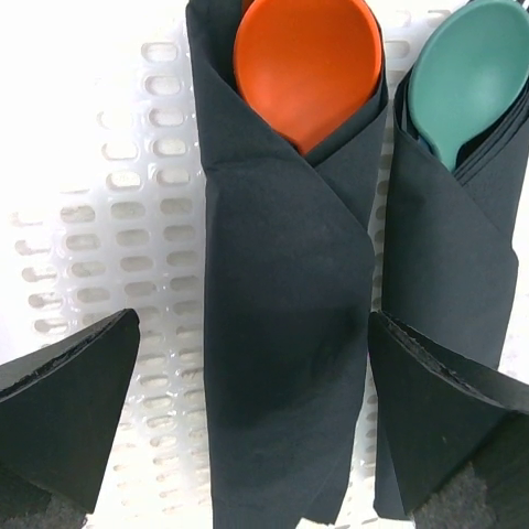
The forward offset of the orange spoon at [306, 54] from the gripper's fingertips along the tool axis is 3.1 centimetres.
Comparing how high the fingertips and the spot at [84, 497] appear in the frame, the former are higher.
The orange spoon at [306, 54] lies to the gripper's right.
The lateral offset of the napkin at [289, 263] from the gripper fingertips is 1.1 centimetres to the right.
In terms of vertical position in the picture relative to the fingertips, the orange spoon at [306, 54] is further up.
